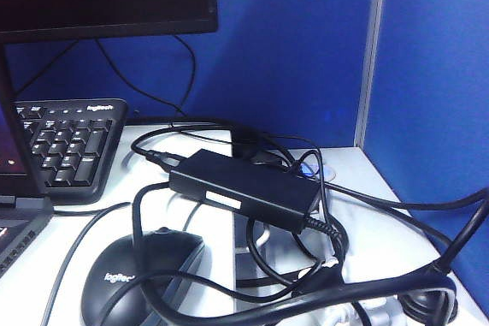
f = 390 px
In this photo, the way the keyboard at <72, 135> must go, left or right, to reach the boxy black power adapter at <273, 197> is right.
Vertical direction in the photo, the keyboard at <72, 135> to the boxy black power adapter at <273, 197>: down.
